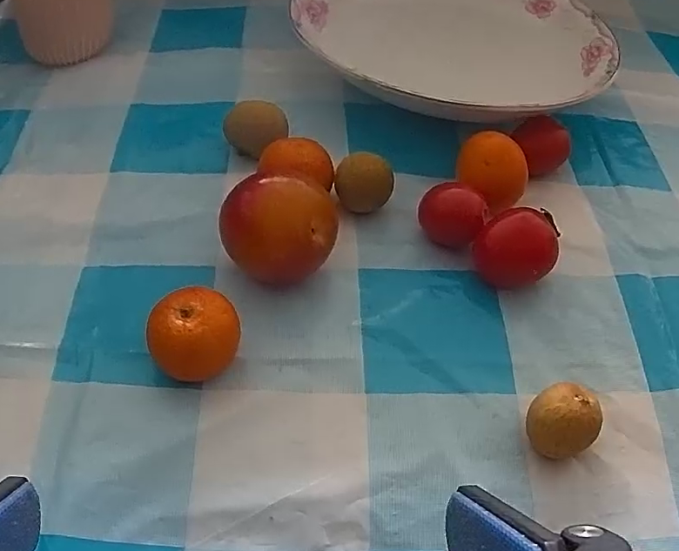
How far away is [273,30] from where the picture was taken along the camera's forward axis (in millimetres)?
383

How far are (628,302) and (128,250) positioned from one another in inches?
8.31

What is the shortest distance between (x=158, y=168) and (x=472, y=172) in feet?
0.47

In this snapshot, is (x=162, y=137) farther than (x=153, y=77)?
No

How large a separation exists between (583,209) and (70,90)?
0.913 ft

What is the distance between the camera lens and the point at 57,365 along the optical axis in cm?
22.1

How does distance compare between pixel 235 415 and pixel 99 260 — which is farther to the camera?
pixel 99 260

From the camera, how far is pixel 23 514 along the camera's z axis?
11.6 cm

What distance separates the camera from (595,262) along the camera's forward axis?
27.1cm

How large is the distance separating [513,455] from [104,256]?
0.18m

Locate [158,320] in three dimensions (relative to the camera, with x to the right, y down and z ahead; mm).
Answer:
(-60, 15, 212)

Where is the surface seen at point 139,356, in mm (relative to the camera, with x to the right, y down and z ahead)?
(-72, 29, 227)

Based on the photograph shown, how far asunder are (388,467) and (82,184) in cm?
19.0

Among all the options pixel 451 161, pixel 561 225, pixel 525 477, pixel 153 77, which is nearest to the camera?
pixel 525 477

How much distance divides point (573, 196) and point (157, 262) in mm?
194

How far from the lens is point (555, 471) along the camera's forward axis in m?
0.21

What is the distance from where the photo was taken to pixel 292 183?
0.780 feet

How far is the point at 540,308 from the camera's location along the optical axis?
9.98 inches

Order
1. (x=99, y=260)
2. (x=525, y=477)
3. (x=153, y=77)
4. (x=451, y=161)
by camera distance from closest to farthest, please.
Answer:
(x=525, y=477) < (x=99, y=260) < (x=451, y=161) < (x=153, y=77)

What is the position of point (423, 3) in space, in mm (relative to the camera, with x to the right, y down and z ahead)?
(58, -176, 393)

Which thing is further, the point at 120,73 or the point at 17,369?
the point at 120,73

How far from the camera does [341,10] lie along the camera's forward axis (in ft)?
1.22

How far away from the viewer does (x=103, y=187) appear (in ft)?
0.93
